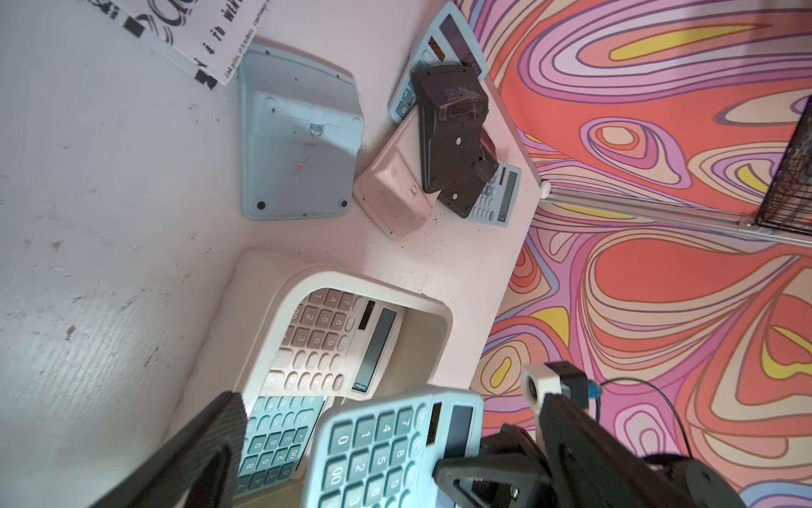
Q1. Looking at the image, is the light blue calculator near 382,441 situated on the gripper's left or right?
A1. The light blue calculator near 382,441? left.

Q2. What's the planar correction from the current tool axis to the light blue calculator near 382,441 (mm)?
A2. It's 20 mm to the left and 127 mm down.

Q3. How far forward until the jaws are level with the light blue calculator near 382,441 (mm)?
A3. Around 67 mm to go.

